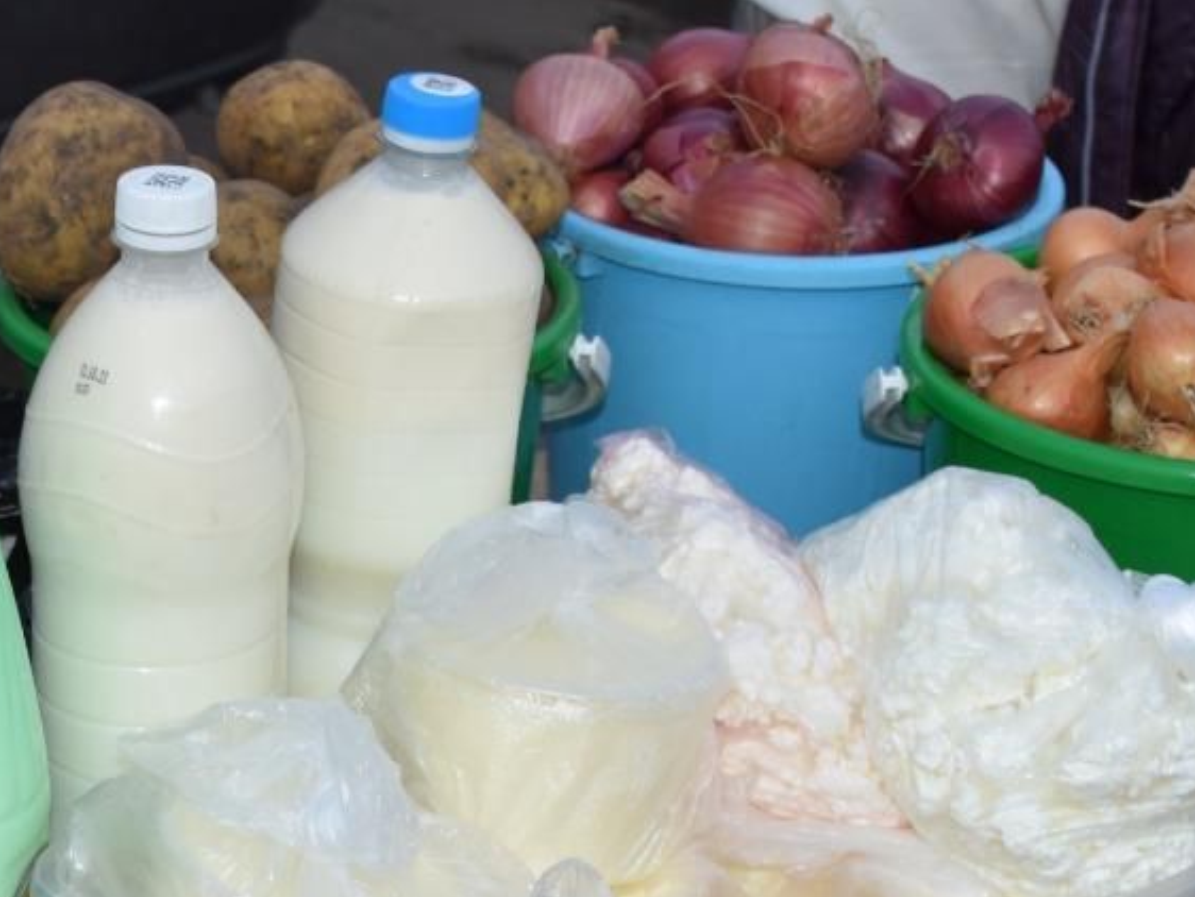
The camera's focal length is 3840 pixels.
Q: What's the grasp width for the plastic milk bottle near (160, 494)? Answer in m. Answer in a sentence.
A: Width-wise, the plastic milk bottle near (160, 494) comes in at 0.10 metres.
